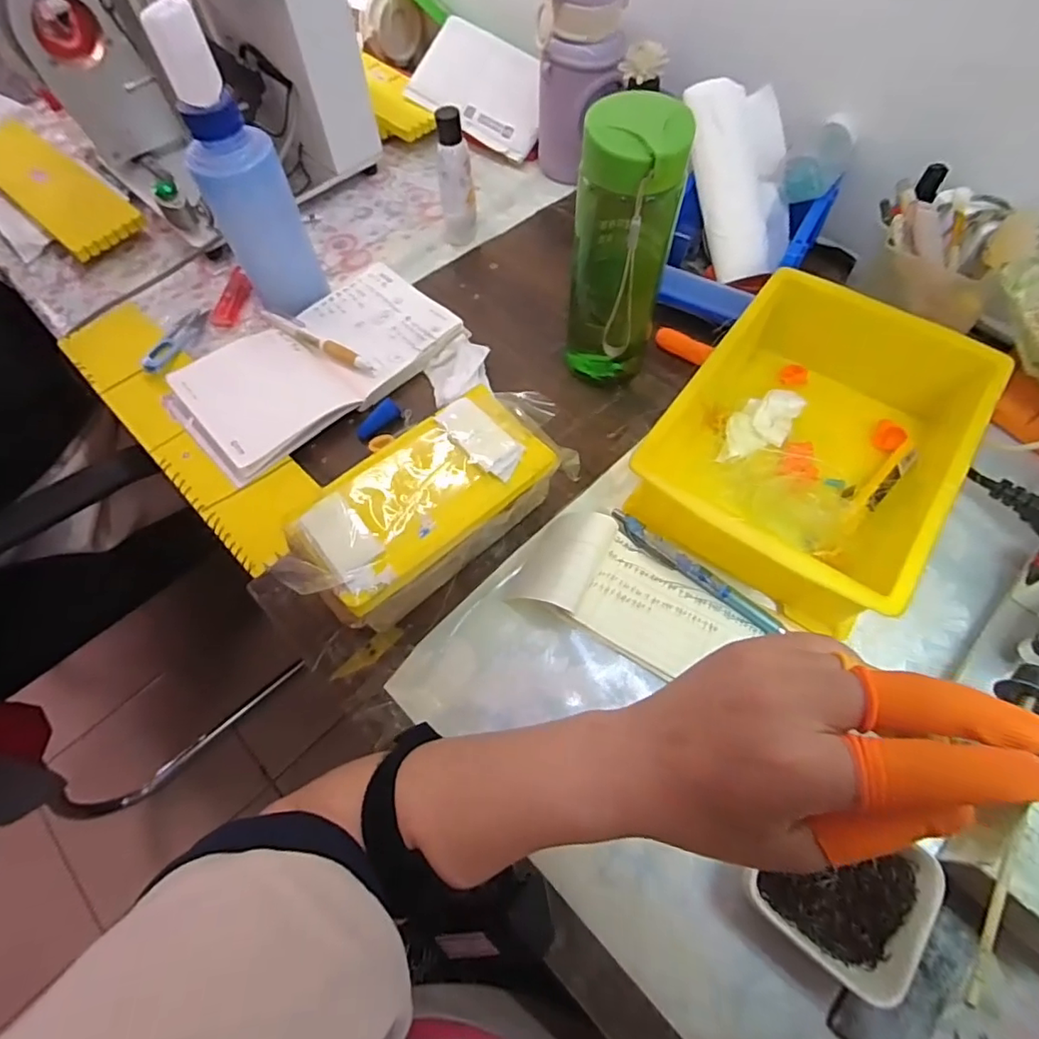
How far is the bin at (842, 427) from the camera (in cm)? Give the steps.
Edges: (920, 318), (785, 619)
Real span across the view ≈ 24.3 cm
Span in the image = √((920 − 785)² + (619 − 318)²) = 330 px
Focal length ≈ 570 px
Depth = focal length × real span ÷ span in the image = 570 × 24.3 ÷ 330 = 42.0 cm
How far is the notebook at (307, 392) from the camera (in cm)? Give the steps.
Edges: (196, 439), (424, 294)
Real span across the view ≈ 24.0 cm
Span in the image = √((424 − 196)² + (439 − 294)²) = 270 px
Depth = focal length × real span ÷ span in the image = 570 × 24.0 ÷ 270 = 50.7 cm
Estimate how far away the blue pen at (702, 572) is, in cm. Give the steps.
Edges: (613, 517), (782, 632)
Real span across the view ≈ 14.4 cm
Span in the image = √((782 − 613)² + (632 − 517)²) = 204 px
Depth = focal length × real span ÷ span in the image = 570 × 14.4 ÷ 204 = 40.2 cm
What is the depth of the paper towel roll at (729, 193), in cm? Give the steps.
Edges: (722, 77), (751, 279)
Real span across the view ≈ 18.2 cm
Span in the image = √((751 − 722)² + (279 − 77)²) = 204 px
Depth = focal length × real span ÷ span in the image = 570 × 18.2 ÷ 204 = 50.9 cm
